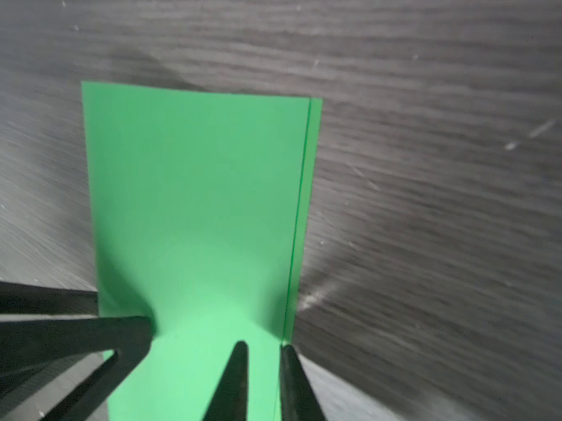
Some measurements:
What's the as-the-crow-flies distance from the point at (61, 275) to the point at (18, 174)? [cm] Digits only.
6.8

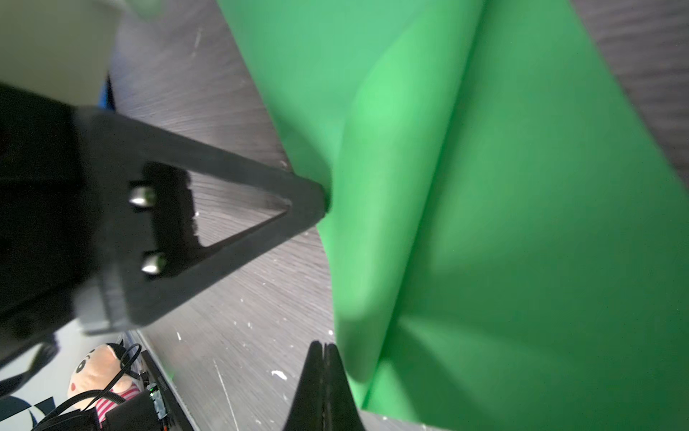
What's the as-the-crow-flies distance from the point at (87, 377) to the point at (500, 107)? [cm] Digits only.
71.3

